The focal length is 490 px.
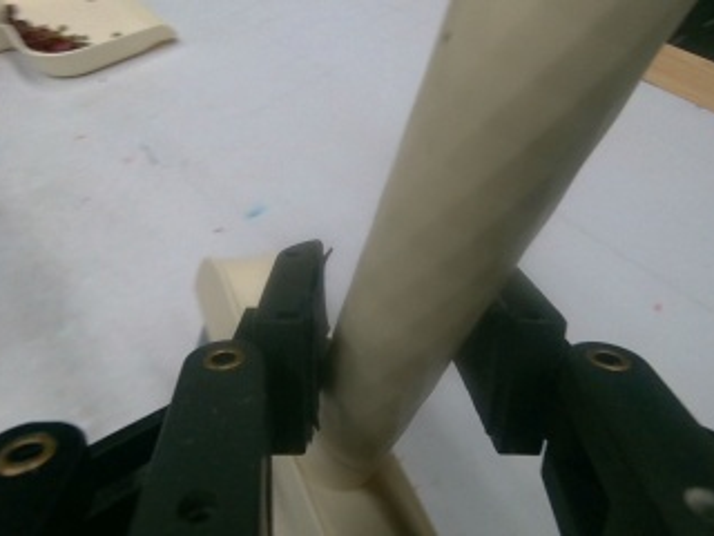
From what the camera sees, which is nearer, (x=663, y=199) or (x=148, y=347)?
(x=148, y=347)

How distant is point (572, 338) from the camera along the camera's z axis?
0.22m

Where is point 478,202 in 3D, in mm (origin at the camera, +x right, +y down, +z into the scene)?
(15, -8, 62)

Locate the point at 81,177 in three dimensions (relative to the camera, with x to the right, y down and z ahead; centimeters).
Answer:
(-16.5, -5.4, 28.7)

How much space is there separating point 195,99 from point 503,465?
293 millimetres

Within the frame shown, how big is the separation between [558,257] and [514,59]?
0.711 feet

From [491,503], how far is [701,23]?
174.9 centimetres

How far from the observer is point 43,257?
0.25 meters

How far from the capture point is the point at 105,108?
326 mm

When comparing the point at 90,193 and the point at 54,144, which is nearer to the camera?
the point at 90,193

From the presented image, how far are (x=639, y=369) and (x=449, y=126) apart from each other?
0.142ft

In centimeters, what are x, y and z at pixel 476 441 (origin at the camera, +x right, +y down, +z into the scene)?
(4.8, 6.9, 19.4)

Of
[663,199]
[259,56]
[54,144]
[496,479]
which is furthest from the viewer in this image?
[259,56]

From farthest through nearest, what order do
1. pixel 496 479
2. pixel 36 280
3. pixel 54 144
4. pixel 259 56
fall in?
pixel 259 56 → pixel 54 144 → pixel 36 280 → pixel 496 479

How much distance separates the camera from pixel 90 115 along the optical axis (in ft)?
1.06

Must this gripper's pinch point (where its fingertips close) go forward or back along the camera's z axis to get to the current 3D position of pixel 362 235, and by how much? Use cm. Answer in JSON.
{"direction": "forward", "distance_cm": 14.7}

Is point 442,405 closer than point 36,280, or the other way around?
point 442,405

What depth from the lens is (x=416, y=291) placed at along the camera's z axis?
73mm

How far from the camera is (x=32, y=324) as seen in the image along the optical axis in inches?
8.95

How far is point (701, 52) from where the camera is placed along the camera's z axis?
56.70 inches

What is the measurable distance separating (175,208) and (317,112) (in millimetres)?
115

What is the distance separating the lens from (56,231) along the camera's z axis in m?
0.26

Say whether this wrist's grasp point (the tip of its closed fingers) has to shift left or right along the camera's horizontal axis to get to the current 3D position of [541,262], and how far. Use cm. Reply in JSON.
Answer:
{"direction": "right", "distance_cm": 8.6}

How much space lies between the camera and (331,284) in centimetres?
24.0

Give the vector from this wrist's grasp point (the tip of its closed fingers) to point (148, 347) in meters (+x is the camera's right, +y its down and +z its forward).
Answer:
(-0.103, 0.030, 0.108)

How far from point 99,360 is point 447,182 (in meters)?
0.21

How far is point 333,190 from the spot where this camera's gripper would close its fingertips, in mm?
175
